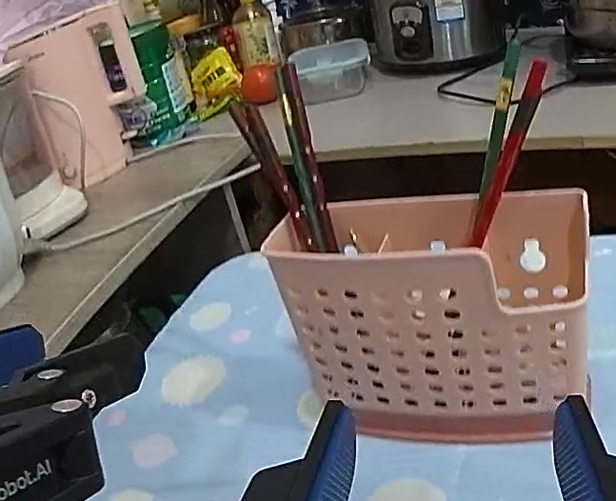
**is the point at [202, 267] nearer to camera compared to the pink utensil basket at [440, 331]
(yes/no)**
no

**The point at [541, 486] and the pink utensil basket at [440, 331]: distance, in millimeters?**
114 millimeters

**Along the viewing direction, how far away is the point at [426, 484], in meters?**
0.342 meters

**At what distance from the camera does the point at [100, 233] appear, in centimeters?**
66.1 centimeters

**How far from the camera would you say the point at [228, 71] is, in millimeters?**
1126 millimeters

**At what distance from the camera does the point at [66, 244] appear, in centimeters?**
65.6 centimeters

